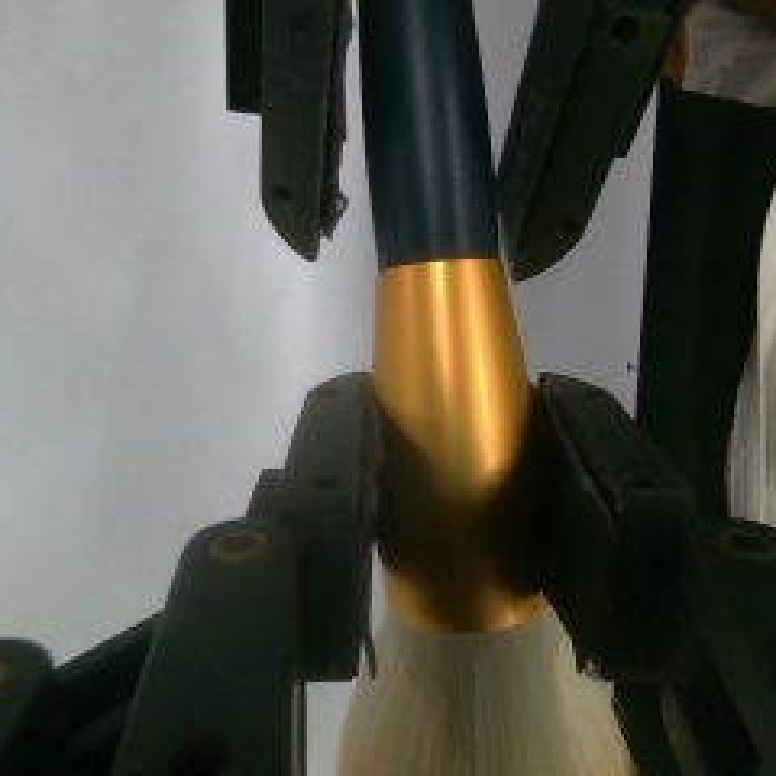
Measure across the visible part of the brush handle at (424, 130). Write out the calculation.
True size ≈ 1.5 cm
Edges: (365, 135), (487, 125)
Size in pixels = √((487 − 365)² + (135 − 125)²) = 122 px
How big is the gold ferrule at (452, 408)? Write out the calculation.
True size ≈ 4.1 cm
Edges: (445, 260), (463, 628)
Size in pixels = √((463 − 445)² + (628 − 260)²) = 368 px
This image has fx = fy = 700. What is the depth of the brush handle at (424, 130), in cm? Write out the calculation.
Distance from the camera = focal length × true size ÷ size in pixels = 700 × 1.5 ÷ 122 = 8.6 cm
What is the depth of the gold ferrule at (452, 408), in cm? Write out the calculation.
Distance from the camera = focal length × true size ÷ size in pixels = 700 × 4.1 ÷ 368 = 7.8 cm
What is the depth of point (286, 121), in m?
0.089
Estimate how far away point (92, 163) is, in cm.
17.2
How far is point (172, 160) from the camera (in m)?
0.176
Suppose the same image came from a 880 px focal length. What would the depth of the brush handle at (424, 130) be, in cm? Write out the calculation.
Distance from the camera = focal length × true size ÷ size in pixels = 880 × 1.5 ÷ 122 = 10.8 cm
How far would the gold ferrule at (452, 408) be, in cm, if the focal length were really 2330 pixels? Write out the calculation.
Distance from the camera = focal length × true size ÷ size in pixels = 2330 × 4.1 ÷ 368 = 26.0 cm
